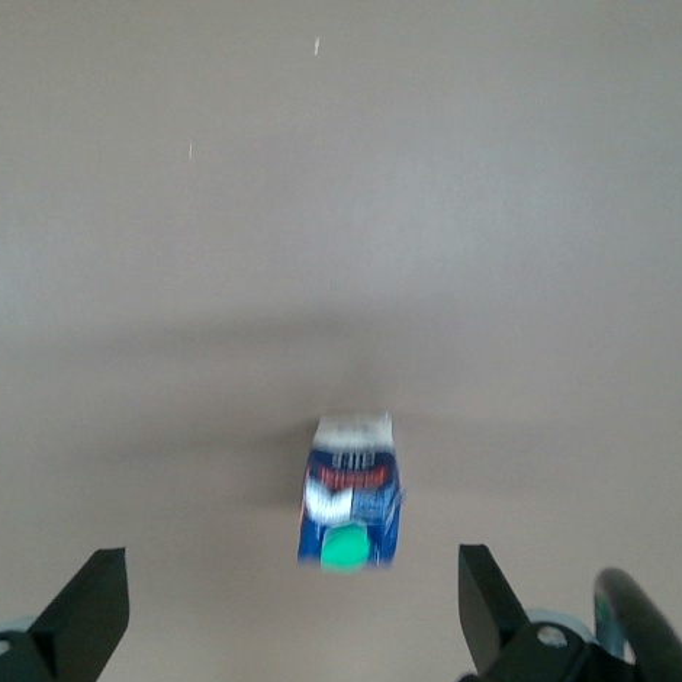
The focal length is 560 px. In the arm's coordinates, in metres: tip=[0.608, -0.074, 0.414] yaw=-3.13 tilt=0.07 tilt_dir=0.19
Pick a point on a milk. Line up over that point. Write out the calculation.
Milk: at (350, 507)
Going straight down, the gripper lands at: (345, 356)
Gap right in the image ≈ 0.010 m
Gap up in the image ≈ -0.080 m
Image right, in the arm's axes = (cos(yaw), sin(yaw)) = (cos(-3.13), sin(-3.13)) = (-1.000, -0.012)
Image up, in the arm's axes = (-sin(yaw), cos(yaw)) = (0.012, -1.000)
Move = gap right × image right + gap up × image up = 0.010 × (-1.000, -0.012) + (-0.080) × (0.012, -1.000) = (-0.011, 0.080) m
Goal = tip + move = (0.608, -0.074) + (-0.011, 0.080) = (0.597, 0.006) m
Length of the move = √((-0.011)² + 0.080²) = 0.081 m
Already lined up (within 0.02 m)? 0.081 ≥ 0.02, so no
